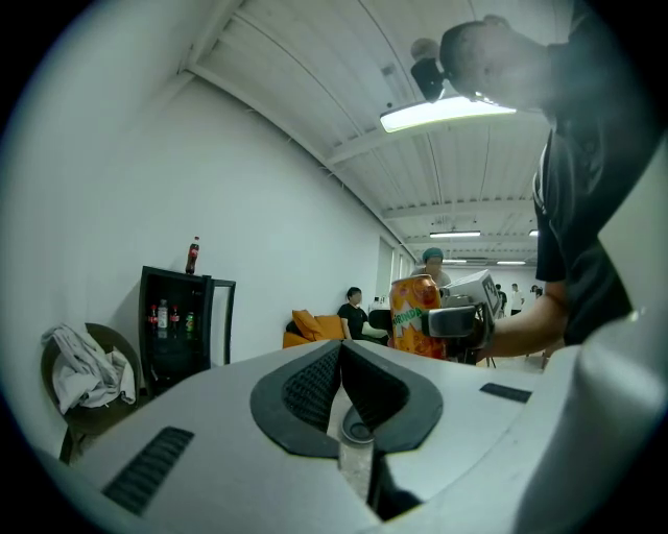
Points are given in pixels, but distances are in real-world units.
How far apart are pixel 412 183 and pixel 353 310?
219.6cm

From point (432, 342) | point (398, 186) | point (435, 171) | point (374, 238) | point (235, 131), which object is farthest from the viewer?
point (374, 238)

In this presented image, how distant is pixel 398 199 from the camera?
8.960 feet

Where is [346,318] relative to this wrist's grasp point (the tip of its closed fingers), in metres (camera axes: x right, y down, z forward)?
(0.125, 0.700, 2.051)

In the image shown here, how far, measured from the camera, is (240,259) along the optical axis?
1.243 meters

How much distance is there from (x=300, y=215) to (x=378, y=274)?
2384 millimetres

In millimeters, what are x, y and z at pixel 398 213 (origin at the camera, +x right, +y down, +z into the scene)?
(1266, -1080, 3037)

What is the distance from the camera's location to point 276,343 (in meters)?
1.506

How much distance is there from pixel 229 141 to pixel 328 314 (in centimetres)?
229.7

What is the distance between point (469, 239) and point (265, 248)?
4.715m

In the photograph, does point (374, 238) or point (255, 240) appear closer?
point (255, 240)

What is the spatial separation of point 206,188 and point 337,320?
201.7cm

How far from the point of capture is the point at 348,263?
2.517 meters

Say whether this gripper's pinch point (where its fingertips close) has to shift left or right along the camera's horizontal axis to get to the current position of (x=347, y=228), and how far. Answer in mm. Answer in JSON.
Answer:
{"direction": "right", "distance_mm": 158}

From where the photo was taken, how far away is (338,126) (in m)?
1.461

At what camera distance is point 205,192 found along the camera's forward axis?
0.969 metres

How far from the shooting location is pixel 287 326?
1.613m

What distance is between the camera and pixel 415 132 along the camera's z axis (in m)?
1.166

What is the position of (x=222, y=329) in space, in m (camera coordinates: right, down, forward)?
(-0.881, 0.493, 1.018)

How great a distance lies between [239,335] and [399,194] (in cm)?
305.4

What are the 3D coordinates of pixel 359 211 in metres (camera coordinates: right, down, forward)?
(0.420, -0.999, 2.782)

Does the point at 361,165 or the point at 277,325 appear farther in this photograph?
the point at 361,165

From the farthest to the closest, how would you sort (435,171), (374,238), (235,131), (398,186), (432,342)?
(374,238) → (398,186) → (435,171) → (235,131) → (432,342)

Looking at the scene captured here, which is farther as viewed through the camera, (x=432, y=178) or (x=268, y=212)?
(x=432, y=178)

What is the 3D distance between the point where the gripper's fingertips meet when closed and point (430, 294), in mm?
124

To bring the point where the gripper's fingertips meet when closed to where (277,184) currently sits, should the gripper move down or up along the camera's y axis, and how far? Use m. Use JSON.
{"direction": "up", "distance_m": 0.909}

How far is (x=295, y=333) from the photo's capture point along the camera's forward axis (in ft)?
5.107
